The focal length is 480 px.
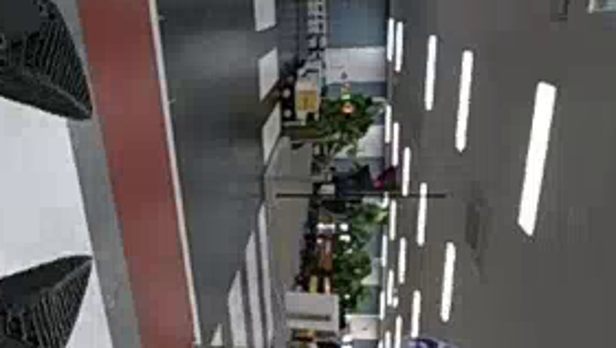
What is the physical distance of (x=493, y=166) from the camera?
5.212m

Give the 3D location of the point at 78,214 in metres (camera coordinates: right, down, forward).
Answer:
(-0.263, 0.047, 0.520)

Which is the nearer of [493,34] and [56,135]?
[56,135]

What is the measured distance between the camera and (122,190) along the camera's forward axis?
7.901 feet

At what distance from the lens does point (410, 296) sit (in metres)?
10.222

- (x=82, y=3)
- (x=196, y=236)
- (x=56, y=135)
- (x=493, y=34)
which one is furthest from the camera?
(x=493, y=34)

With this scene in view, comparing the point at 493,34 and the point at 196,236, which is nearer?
the point at 196,236

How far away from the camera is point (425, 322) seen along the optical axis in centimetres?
866.7

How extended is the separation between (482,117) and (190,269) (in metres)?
3.805

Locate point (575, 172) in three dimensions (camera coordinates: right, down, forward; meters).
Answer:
(1.830, -0.004, 3.470)

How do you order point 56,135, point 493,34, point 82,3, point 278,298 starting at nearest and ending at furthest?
point 56,135
point 82,3
point 493,34
point 278,298

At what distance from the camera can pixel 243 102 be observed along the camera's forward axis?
18.243ft

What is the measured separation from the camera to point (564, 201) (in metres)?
3.637

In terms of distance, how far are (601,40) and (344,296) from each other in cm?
876.9

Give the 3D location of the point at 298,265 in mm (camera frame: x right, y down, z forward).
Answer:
(-245, 2037, 10603)

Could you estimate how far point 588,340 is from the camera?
327.3cm

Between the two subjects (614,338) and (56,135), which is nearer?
(56,135)

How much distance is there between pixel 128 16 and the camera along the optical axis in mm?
2531

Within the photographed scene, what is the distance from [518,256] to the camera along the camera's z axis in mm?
4535

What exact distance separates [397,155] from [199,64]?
9.526 meters

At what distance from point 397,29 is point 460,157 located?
7242 mm

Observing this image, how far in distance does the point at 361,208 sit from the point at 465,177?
783.7cm

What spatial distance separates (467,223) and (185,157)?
389.7cm
